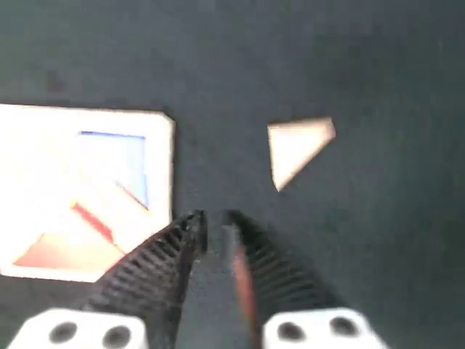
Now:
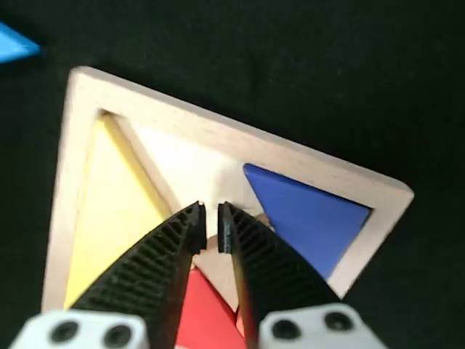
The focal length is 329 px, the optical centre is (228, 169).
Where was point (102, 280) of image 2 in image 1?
on the gripper
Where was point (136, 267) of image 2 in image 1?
on the gripper
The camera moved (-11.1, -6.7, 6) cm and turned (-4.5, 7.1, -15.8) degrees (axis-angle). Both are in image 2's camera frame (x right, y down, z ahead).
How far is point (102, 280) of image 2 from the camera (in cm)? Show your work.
In image 1: it moves with the camera, so can't triangulate
Depth ≈ 9.1 cm
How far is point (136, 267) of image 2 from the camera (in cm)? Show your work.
In image 1: it moves with the camera, so can't triangulate
Depth ≈ 9.5 cm
